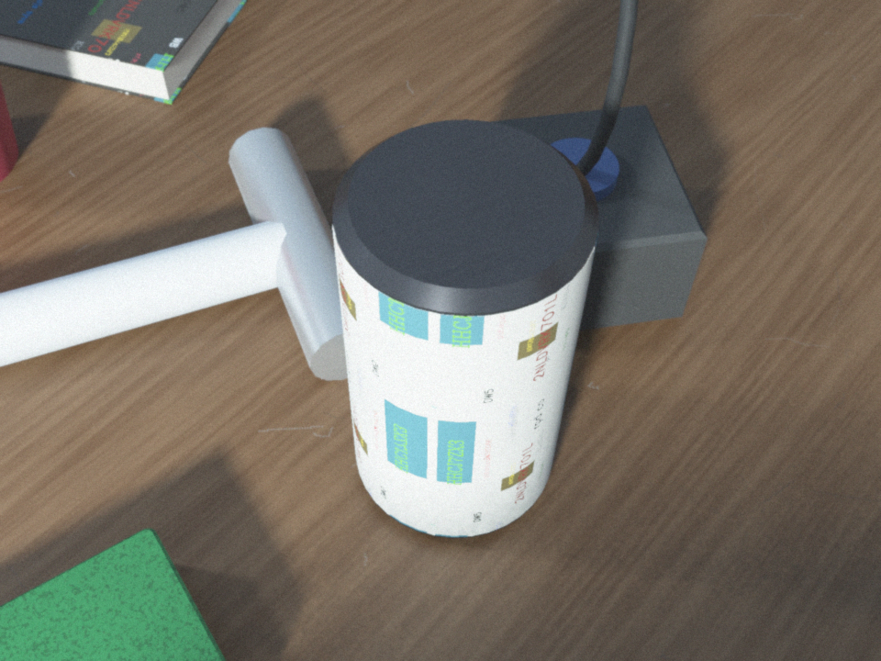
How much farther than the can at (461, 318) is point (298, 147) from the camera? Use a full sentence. Along the optical axis, point (298, 147) is offset behind the can at (461, 318) by 205 mm.
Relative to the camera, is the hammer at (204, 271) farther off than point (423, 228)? Yes.
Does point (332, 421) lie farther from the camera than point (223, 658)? Yes.
